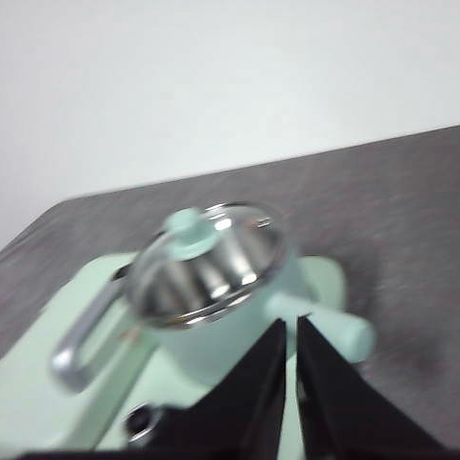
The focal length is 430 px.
Exercise: find the lateral displacement from the fingertips to the steamer seen at (229, 335). Report lengths in cm.
Answer: 4.8 centimetres left
End effector frame, image vertical: up or down toward the steamer seen at (229, 335)?
Answer: Down
